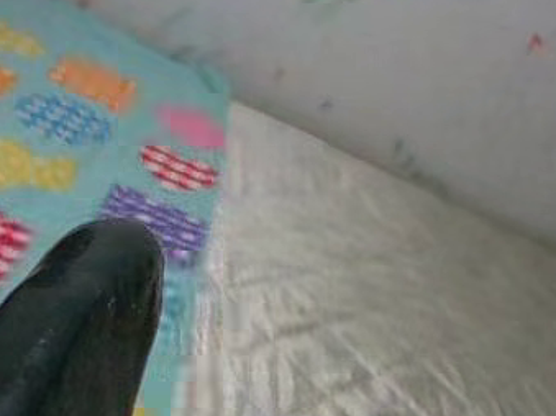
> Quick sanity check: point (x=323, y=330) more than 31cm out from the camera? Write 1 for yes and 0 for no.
1
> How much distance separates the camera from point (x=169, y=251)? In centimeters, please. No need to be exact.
78cm
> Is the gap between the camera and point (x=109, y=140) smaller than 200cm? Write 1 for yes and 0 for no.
1
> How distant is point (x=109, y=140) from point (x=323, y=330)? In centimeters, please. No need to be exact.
39cm
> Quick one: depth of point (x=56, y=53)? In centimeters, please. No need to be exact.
105cm
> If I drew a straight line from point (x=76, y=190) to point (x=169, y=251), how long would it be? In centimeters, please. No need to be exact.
13cm
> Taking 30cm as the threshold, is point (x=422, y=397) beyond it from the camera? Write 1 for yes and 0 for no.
1
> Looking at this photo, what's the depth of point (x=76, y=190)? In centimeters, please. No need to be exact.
79cm
